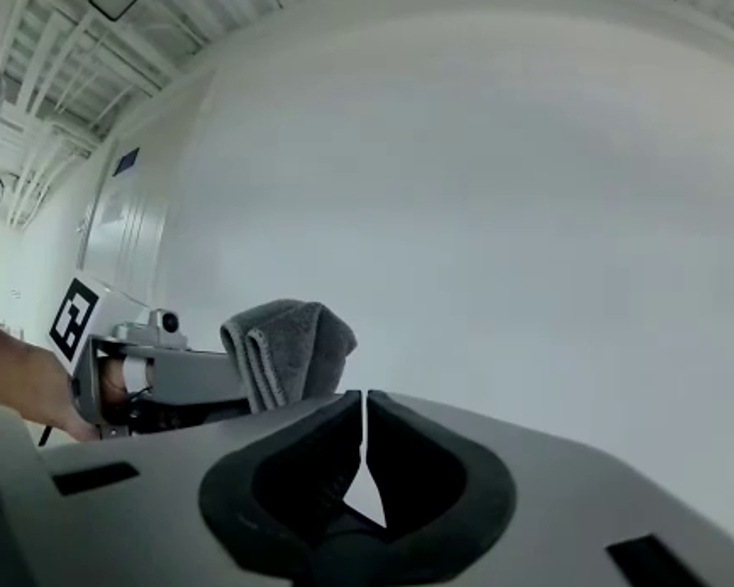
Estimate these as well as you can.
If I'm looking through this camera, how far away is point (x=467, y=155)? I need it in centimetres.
49.9
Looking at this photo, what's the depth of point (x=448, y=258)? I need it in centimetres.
50.1
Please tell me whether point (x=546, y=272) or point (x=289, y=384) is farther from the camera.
point (x=546, y=272)
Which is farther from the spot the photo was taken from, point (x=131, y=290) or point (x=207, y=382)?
point (x=131, y=290)
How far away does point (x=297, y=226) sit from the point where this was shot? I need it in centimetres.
59.7
